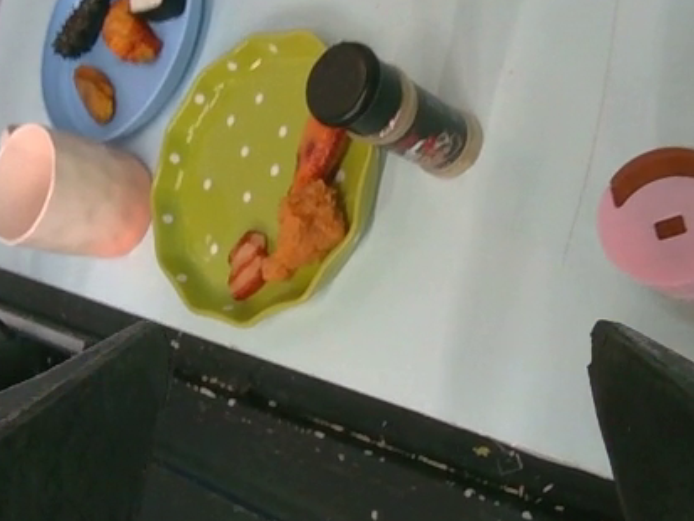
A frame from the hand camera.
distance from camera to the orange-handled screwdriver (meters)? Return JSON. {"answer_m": null}
